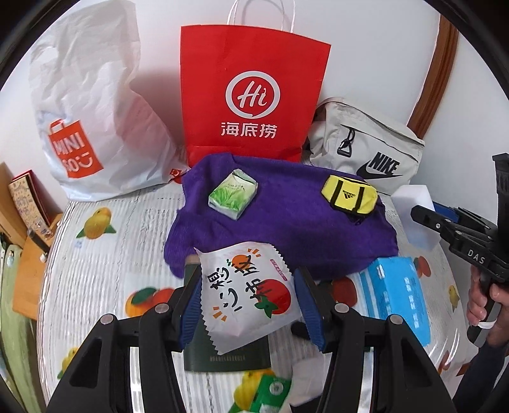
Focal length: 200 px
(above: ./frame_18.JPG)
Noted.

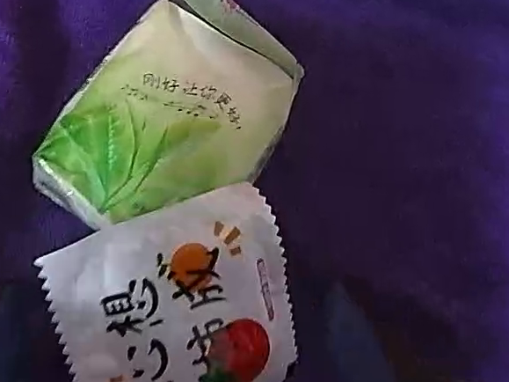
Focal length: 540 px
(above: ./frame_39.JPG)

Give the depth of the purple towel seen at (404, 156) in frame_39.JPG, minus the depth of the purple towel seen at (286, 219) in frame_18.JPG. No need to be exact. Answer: -0.13 metres
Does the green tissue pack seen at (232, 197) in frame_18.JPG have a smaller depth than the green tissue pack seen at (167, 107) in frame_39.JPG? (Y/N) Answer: N
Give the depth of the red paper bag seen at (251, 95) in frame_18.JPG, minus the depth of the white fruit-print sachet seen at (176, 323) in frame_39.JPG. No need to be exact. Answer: 0.13 metres
